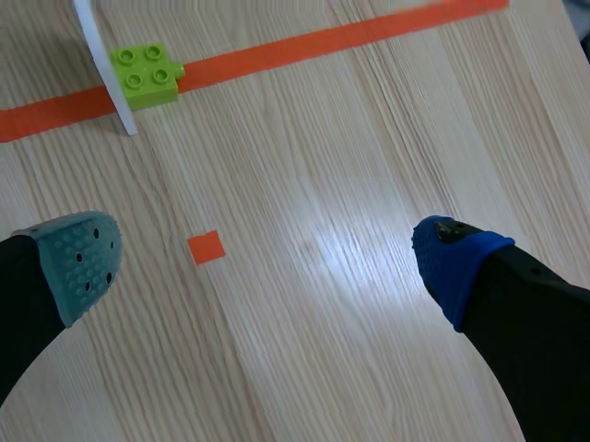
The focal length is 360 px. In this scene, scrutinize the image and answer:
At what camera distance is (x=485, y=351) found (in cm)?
8.7

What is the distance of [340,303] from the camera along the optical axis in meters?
0.26

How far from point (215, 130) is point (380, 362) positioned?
0.20 meters

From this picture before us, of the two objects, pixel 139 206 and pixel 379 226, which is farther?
pixel 379 226

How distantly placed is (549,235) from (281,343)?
0.823ft

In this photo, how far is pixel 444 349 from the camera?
275 millimetres

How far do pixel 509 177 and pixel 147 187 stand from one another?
0.951 ft

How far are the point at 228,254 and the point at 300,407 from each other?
115 millimetres

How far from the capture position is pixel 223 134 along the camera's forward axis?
0.25m

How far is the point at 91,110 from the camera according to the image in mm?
232

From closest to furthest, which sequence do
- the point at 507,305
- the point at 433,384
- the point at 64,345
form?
the point at 507,305, the point at 64,345, the point at 433,384

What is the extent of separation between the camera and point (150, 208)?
235 mm

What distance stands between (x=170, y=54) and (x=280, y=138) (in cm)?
9.6

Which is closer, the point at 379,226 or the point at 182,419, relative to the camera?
the point at 182,419

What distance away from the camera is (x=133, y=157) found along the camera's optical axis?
23.6cm

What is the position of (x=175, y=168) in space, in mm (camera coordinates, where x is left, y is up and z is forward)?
(84, 34, 242)

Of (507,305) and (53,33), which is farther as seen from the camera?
(53,33)

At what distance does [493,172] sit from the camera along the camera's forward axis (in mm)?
305

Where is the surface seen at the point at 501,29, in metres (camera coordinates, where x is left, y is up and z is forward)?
(-0.183, 0.174, 0.325)

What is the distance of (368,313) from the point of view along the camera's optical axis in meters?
0.26

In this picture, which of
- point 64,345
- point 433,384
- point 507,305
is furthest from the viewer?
point 433,384

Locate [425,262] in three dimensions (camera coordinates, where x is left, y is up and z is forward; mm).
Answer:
(-37, -13, 106)

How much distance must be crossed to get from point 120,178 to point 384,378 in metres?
0.23
